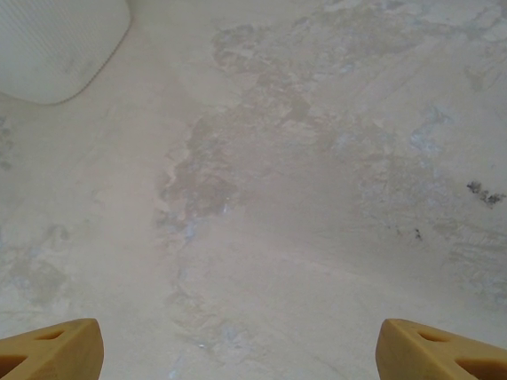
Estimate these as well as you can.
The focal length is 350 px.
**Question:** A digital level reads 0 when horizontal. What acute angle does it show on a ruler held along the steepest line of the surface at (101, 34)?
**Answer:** 87 deg

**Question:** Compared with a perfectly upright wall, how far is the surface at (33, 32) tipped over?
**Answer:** 4 deg

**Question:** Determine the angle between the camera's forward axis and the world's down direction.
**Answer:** 27 deg

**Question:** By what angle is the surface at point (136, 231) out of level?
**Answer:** 0 deg

